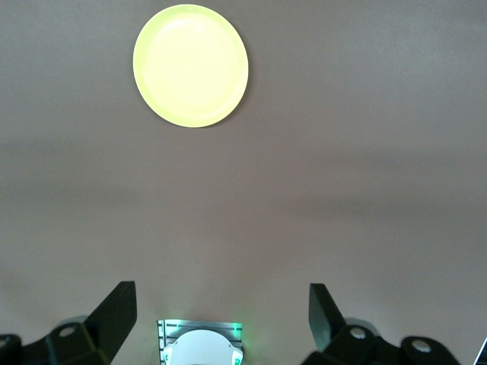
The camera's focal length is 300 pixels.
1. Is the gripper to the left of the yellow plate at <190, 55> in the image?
Nope
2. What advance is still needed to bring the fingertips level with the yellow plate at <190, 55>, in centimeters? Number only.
34.3
